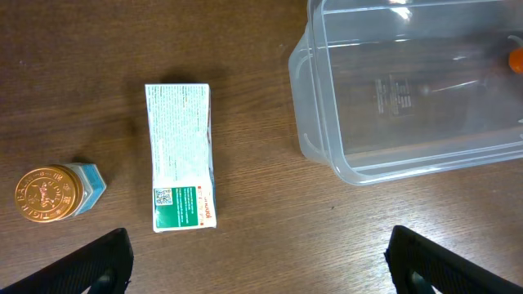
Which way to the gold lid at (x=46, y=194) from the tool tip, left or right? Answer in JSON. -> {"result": "left"}
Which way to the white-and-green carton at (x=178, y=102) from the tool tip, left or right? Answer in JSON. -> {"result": "left"}
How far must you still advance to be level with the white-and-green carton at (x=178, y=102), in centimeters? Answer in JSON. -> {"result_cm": 13.7}
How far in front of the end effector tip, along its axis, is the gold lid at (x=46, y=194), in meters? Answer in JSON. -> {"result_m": 0.075}
